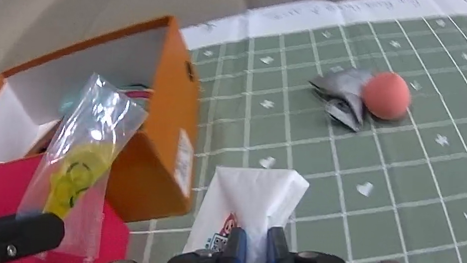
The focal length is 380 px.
A puck slides from the pink-orange ball horizontally toward the right border of the image. Will it go over the image's central vertical line?
Answer: no
If an object at the centre and the orange box at pixel x=19, y=107 were listed from left to right, would the orange box at pixel x=19, y=107 be listed before or after the centre object?
Answer: before
Is a rightward sweep from the image centre the one that risks meeting the orange box at pixel x=19, y=107?
Answer: no
Would swinging the camera right bring the pink-orange ball closer to the middle of the image?
Answer: yes
